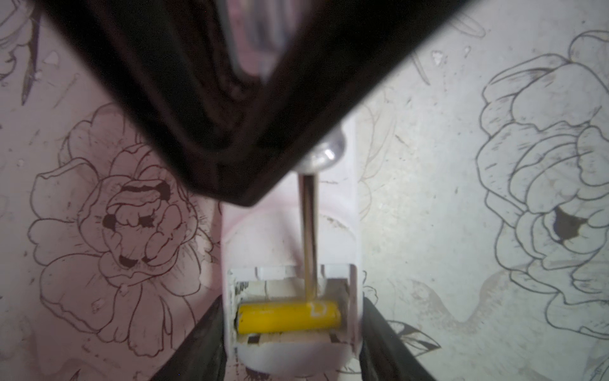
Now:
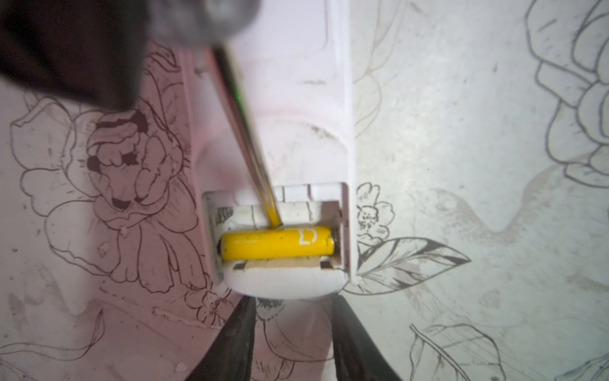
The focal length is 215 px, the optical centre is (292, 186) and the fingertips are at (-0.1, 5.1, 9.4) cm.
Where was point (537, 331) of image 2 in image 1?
out of view
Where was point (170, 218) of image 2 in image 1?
[173, 281]
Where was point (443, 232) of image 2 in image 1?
[417, 319]
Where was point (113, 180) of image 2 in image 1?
[125, 238]
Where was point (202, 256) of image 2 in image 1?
[197, 321]
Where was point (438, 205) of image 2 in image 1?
[414, 294]
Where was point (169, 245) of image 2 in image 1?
[167, 307]
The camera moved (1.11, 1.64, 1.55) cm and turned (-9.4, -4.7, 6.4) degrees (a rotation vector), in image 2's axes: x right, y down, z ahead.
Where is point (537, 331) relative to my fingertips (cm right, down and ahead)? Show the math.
Match in image 1: out of view, so can't triangulate
Depth by eye ≈ 9.1 cm
Right of the camera ≈ 10.5 cm
Down from the camera ≈ 5.8 cm
Offset = (right, down, depth) - fingertips = (10.5, 5.8, 9.1) - (-0.1, 5.1, 9.4) = (10.6, 0.7, -0.3) cm
Between the fingers? no
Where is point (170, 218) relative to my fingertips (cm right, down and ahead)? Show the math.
Match in image 1: (173, 281)
Lens distortion: small
Corrected for the turn = (173, 281) rotated by (9.4, 4.7, -6.4) degrees = (209, 249)
Disparity in x = 209 - 170 = 39 px
Pixels from centre = 209 - 292 = -83 px
Depth = (focal length * move right - pixels from centre * move ahead) / disparity = (215 * 1.11 - (-83) * 1.55) / 39 = (238.65 - (-128.65)) / 39 = 367.3 / 39 = 9.4 cm
Right of the camera = (x - centre x) * depth / focal length = (170 - 292) * 9.4 / 215 = -5.3 cm
Down from the camera = (y - centre y) * depth / focal length = (218 - 186) * 9.4 / 215 = 1.4 cm
Offset = (right, down, depth) - fingertips = (-5.3, 1.4, 9.4) - (-0.1, 5.1, 9.4) = (-5.2, -3.7, 0.0) cm
Between the fingers? no
